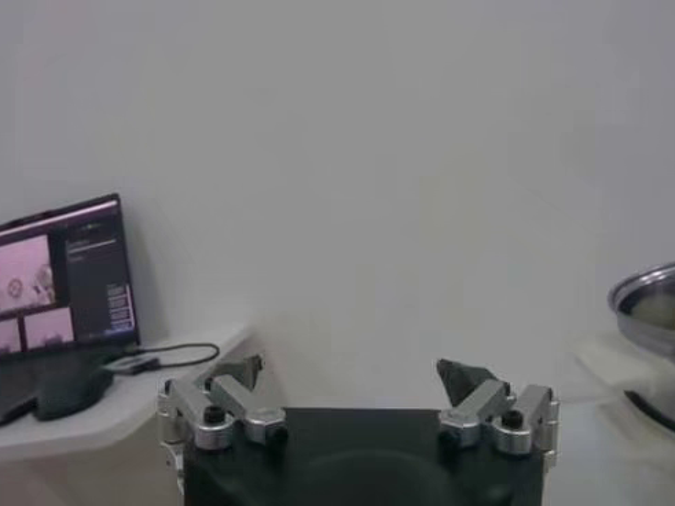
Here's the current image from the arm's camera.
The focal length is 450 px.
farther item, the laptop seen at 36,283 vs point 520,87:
The laptop seen at 36,283.
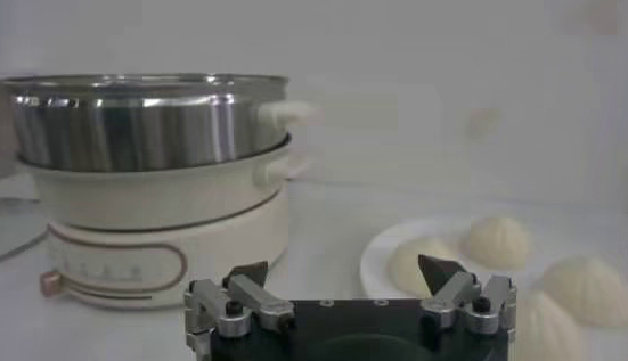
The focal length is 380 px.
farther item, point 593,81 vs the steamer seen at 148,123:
Point 593,81.
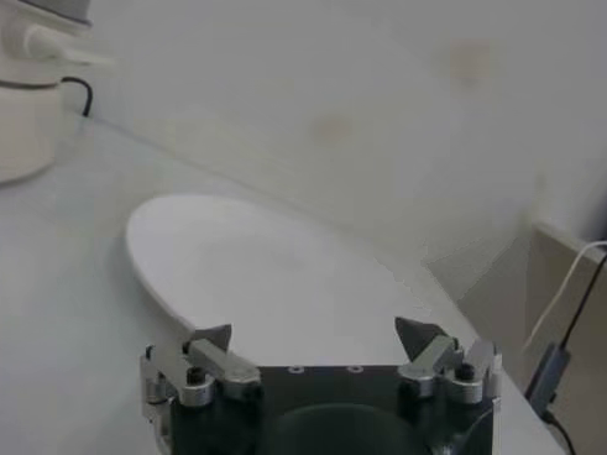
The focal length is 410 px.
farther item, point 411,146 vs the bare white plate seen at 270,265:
Point 411,146.
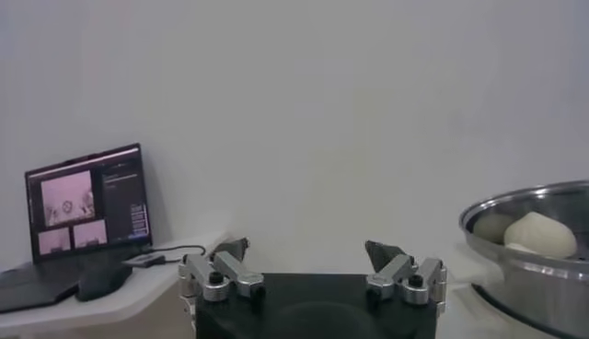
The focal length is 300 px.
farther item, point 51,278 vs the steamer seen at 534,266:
Point 51,278.
